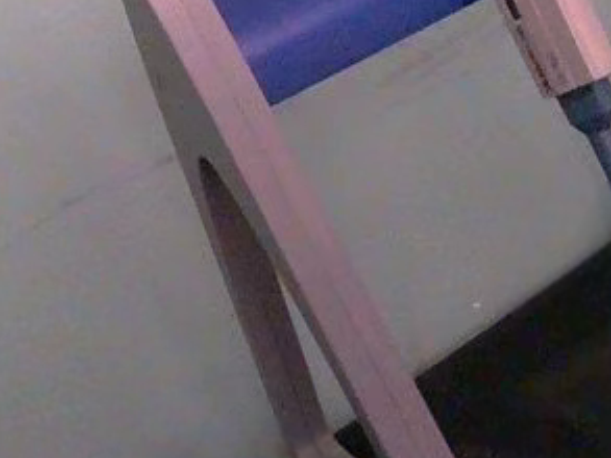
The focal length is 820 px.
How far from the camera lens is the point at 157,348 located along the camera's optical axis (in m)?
0.436

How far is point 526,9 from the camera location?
0.283 m

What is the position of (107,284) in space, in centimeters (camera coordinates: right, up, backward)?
(-10.2, -2.8, -41.9)

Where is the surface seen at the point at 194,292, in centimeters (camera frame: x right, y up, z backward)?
(-5.9, -3.3, -44.1)

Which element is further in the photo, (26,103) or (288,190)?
(26,103)

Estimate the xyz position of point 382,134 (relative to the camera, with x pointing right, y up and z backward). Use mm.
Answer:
(43, 54, -463)

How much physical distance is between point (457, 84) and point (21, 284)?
0.264 metres

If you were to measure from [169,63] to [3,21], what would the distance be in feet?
0.464

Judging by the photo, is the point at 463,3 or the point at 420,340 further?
the point at 420,340

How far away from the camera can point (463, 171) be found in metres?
0.486

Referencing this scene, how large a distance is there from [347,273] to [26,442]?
0.726ft

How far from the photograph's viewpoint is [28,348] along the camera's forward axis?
1.338ft

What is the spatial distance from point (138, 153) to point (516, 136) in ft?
0.737

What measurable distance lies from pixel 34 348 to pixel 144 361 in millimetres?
58

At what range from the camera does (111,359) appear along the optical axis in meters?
0.426

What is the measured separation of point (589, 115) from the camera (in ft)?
0.928

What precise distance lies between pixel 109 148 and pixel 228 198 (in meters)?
0.103

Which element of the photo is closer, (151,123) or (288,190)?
(288,190)

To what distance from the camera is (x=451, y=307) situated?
49.7cm

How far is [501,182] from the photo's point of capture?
49.6 cm

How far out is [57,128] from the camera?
0.397 m
